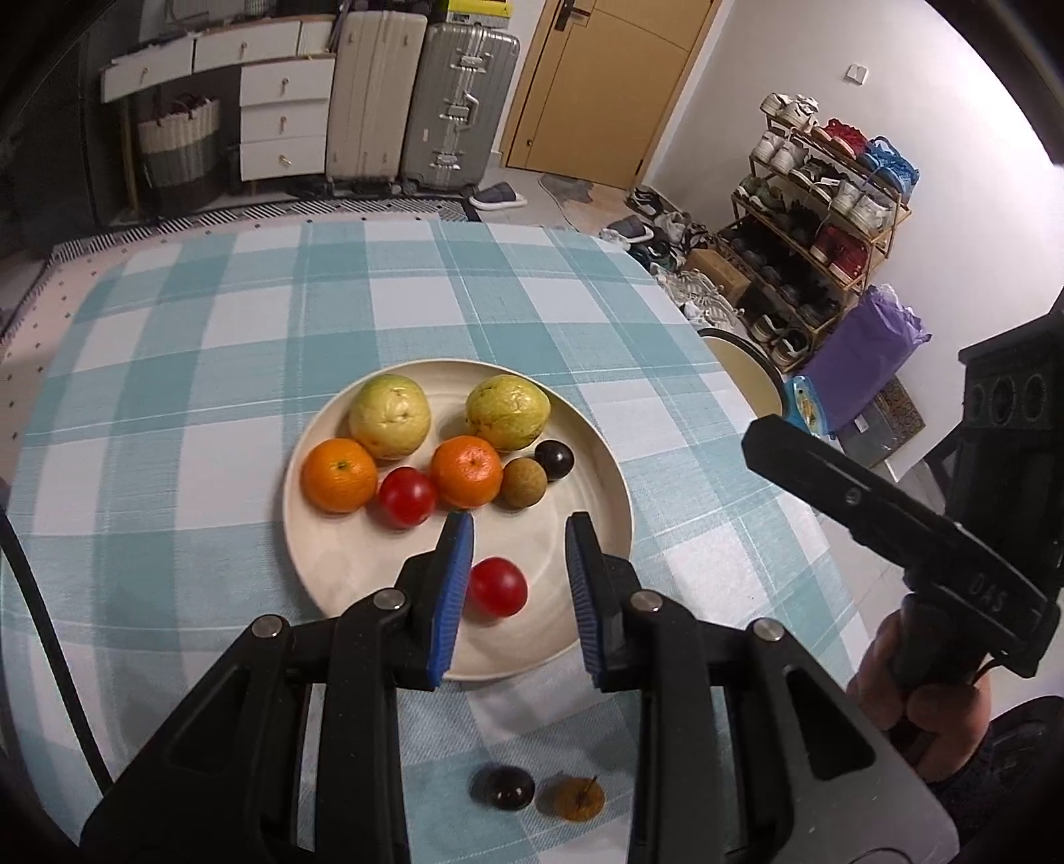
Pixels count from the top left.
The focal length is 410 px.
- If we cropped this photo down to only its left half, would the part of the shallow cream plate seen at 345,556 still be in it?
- yes
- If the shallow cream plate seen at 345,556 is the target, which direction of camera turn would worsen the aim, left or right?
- right
